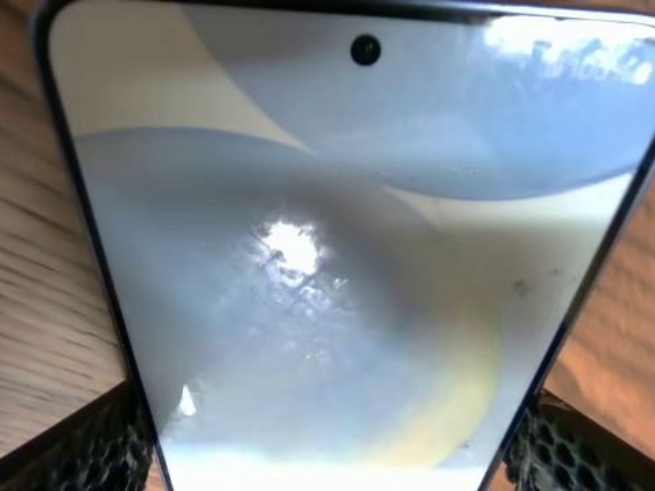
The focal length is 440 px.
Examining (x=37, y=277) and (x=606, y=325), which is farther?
(x=606, y=325)

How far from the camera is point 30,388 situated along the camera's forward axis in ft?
0.307

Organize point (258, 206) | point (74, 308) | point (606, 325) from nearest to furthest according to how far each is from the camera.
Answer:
point (258, 206), point (74, 308), point (606, 325)

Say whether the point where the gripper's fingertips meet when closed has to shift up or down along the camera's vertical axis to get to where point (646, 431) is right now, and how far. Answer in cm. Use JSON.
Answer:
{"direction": "down", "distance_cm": 2.7}

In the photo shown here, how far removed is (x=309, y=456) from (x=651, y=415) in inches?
4.45

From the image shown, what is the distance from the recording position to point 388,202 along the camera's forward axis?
6.0 centimetres

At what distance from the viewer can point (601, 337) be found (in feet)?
0.358

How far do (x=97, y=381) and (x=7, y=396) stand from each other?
19 millimetres

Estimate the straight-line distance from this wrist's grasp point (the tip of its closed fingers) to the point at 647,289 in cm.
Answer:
7.7

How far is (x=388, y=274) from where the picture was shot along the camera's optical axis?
0.220ft

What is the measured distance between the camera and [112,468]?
0.079 m

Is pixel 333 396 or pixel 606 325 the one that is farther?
pixel 606 325

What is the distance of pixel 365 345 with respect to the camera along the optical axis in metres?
0.076

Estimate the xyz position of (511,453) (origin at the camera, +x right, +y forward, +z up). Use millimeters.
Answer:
(40, 95, -45)

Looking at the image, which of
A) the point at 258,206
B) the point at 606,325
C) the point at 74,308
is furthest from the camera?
the point at 606,325

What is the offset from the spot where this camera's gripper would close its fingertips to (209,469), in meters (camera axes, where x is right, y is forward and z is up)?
(-0.027, 0.003, -0.016)

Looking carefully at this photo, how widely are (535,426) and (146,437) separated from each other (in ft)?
0.250

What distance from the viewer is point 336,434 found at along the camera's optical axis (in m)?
0.091

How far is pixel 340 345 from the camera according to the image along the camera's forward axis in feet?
0.250

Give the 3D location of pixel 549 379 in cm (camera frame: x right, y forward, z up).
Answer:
(5.9, 11.7, -3.6)

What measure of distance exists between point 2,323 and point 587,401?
145 millimetres

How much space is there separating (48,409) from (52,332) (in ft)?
0.083

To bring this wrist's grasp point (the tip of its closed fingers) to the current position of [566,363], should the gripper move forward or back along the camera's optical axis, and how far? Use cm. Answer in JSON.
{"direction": "forward", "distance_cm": 1.8}

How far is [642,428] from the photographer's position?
0.140 meters

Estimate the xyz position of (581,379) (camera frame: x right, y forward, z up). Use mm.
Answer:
(69, 119, -37)

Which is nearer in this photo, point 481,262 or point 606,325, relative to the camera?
point 481,262
